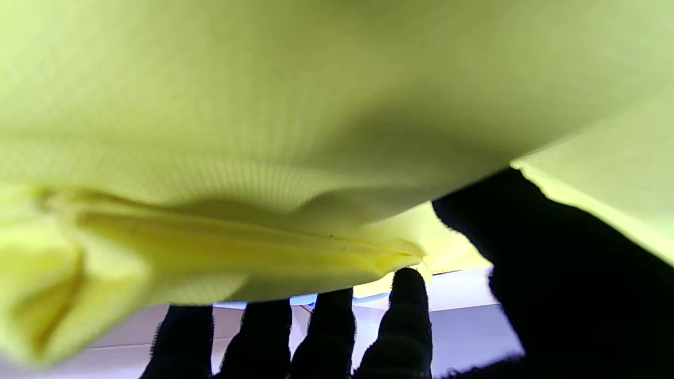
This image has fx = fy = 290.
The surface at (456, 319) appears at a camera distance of 93.6 centimetres.
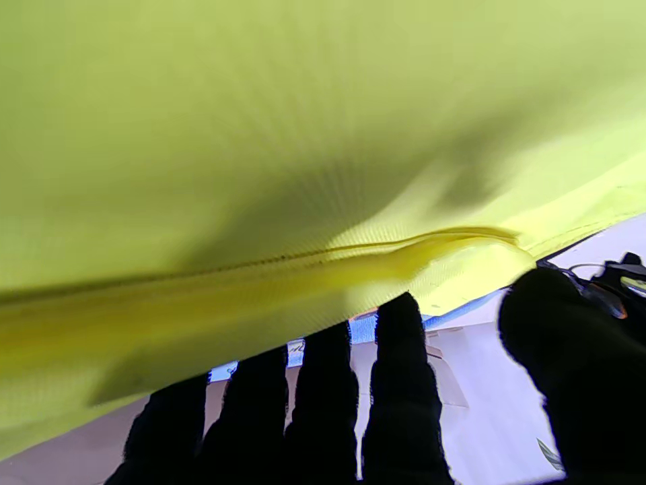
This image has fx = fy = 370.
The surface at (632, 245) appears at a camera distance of 40.8 centimetres.
